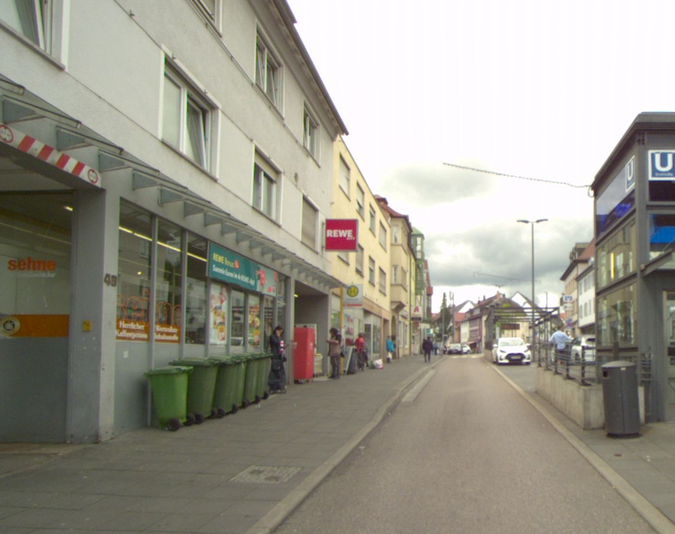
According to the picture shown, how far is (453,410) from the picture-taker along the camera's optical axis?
10.6 meters

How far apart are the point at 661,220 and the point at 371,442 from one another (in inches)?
230

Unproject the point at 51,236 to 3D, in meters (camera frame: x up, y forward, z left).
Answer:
(0.39, 9.76, 4.36)

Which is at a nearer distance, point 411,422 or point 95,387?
point 95,387

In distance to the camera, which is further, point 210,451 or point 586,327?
point 586,327

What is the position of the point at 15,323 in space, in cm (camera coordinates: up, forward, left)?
(-91, 877, 447)

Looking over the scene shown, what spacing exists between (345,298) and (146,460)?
12.2 metres

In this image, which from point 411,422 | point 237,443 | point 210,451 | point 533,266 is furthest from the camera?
point 533,266

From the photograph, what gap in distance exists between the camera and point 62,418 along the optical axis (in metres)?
7.46

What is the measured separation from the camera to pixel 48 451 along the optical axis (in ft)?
24.6

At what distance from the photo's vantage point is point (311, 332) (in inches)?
595

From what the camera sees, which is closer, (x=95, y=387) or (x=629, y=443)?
(x=629, y=443)

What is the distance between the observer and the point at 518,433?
7.54 m

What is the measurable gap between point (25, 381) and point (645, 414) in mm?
8671

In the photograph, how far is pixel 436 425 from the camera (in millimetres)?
8895

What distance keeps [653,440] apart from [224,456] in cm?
599

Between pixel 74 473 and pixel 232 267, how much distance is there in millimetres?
5287

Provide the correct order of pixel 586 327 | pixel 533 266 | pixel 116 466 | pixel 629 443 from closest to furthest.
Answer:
pixel 629 443 → pixel 116 466 → pixel 533 266 → pixel 586 327

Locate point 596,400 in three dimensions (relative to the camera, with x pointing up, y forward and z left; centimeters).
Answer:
(-194, 666, -383)

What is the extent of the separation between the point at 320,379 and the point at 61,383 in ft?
35.9

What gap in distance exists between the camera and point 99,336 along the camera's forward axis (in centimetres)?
766

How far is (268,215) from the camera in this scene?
14412mm

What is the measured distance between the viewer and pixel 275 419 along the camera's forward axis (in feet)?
31.9
